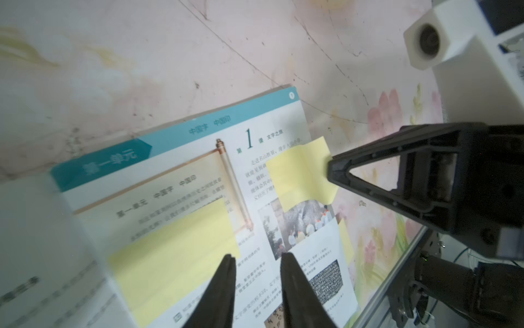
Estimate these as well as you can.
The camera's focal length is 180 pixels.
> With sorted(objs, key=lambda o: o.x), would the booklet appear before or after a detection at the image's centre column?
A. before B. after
A
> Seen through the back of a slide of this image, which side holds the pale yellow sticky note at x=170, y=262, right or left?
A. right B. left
A
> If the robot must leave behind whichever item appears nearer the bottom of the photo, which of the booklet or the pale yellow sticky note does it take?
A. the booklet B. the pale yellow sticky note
A
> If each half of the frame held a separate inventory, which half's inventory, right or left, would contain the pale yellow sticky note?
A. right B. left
B
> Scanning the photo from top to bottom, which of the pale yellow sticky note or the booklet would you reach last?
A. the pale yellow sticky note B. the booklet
A
